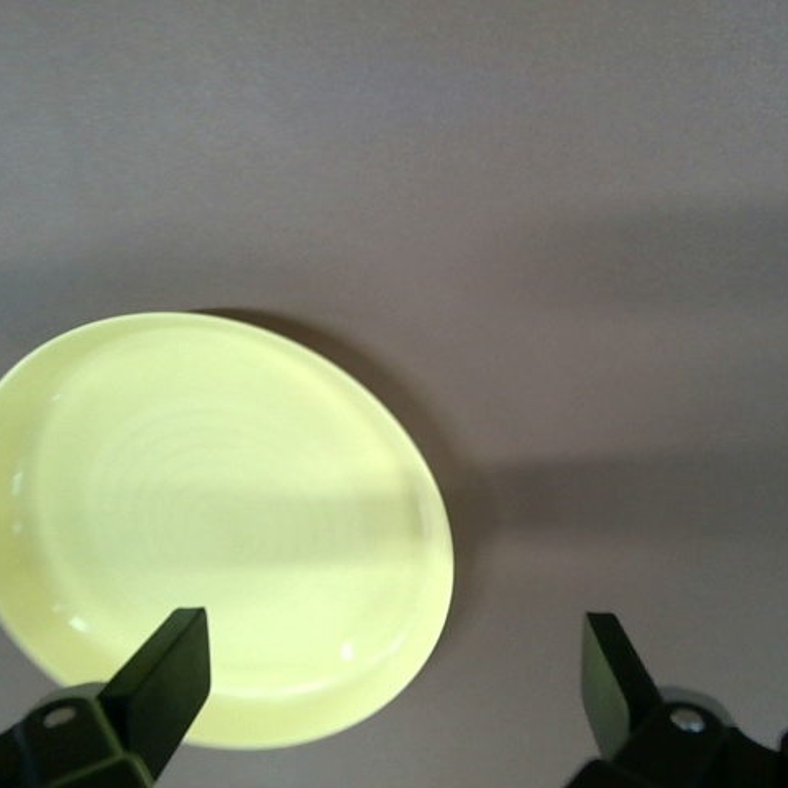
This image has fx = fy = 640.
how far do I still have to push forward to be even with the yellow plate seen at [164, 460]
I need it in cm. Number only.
8.0
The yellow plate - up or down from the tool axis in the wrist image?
up
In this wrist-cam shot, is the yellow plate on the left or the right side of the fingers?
left
